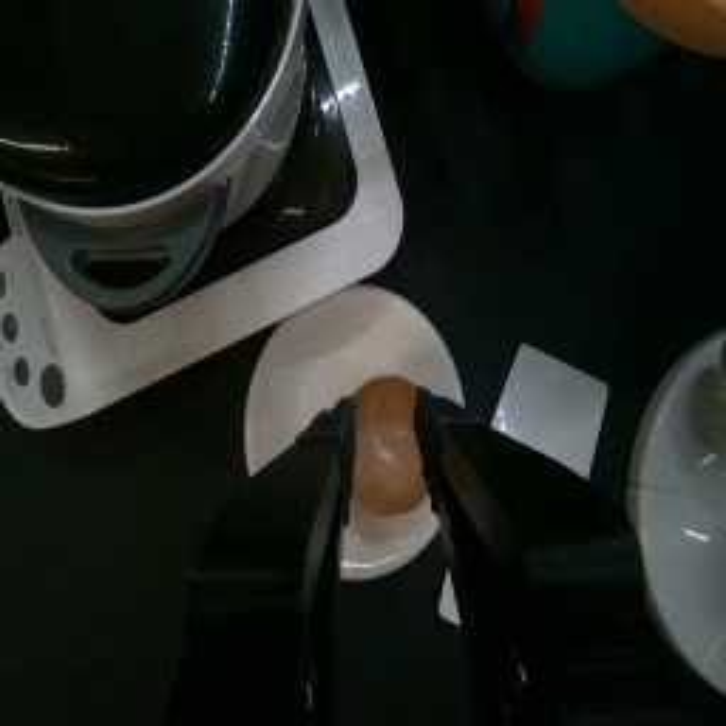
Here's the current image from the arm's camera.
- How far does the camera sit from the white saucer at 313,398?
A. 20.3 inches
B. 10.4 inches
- B.
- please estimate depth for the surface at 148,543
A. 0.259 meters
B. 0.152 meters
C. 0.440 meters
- A.
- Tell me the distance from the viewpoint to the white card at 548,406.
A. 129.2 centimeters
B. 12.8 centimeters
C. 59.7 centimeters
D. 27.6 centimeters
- D.
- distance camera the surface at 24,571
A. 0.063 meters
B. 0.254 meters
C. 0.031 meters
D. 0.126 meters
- B.
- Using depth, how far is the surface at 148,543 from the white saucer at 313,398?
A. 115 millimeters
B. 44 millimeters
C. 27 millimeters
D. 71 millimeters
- A.
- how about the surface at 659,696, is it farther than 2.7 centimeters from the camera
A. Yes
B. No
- A.
